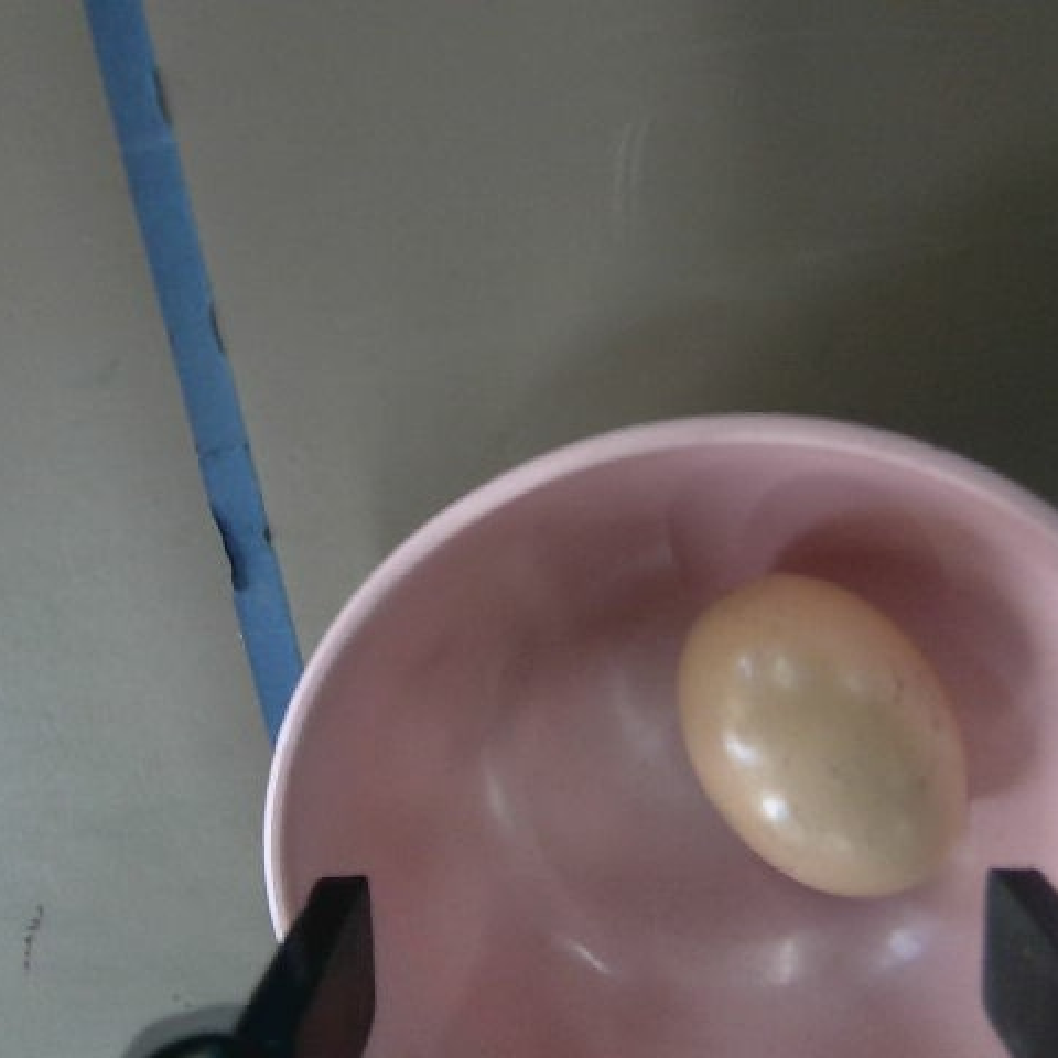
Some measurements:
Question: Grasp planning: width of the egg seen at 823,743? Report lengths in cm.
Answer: About 4.2cm

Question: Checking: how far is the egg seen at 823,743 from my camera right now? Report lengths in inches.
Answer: About 6.2in

